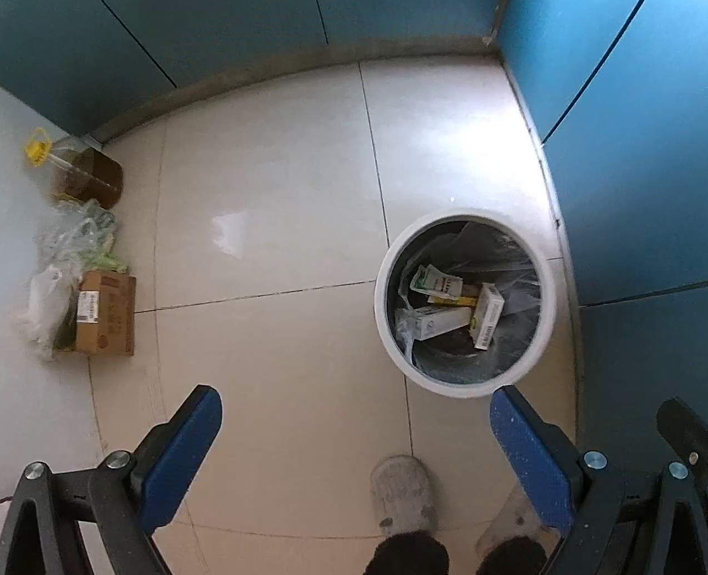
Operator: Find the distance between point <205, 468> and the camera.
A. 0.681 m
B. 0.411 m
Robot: A.
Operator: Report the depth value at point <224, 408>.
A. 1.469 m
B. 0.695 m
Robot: B.
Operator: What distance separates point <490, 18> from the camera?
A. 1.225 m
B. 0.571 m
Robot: B.
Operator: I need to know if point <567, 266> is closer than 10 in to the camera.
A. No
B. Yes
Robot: A.
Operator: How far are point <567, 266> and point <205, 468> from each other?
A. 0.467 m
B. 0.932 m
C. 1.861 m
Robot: B.
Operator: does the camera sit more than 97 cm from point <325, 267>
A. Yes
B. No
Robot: B.
